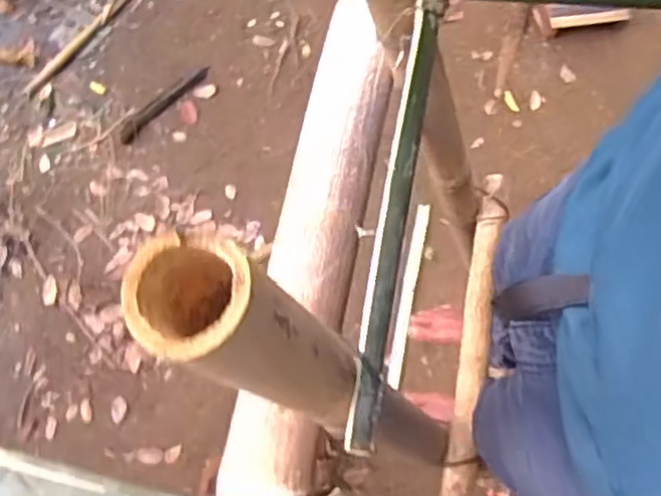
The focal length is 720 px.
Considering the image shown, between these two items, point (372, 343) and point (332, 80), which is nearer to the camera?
point (372, 343)

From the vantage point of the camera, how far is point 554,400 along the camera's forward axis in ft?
1.81

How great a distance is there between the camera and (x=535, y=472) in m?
0.60

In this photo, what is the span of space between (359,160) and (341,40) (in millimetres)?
121

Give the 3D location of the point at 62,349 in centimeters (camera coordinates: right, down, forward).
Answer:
(-99.9, 37.3, 271.1)

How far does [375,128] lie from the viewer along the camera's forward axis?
60.8 centimetres

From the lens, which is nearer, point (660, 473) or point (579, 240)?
point (660, 473)

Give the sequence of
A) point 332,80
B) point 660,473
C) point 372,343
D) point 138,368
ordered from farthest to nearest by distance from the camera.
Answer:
point 138,368, point 332,80, point 372,343, point 660,473

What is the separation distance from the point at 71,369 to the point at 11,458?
2291 millimetres

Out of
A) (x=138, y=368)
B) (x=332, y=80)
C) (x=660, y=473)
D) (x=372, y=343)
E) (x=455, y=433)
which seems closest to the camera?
(x=660, y=473)

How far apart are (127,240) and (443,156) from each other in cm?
225.2

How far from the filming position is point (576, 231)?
0.50m

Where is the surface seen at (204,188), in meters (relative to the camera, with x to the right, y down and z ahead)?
(-0.509, -0.244, 2.883)

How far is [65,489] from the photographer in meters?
0.54

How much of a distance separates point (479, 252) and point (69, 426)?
7.220 ft

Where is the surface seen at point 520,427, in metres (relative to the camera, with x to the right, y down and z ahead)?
(0.158, 0.147, 0.631)

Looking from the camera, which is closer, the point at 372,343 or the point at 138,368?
the point at 372,343

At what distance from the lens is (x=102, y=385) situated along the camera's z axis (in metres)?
2.74

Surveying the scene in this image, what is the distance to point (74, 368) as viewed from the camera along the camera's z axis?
2713 mm

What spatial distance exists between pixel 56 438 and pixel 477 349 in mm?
2204

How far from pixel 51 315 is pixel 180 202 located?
0.65 m

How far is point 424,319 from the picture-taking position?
1319 mm

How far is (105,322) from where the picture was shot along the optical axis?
9.097 feet
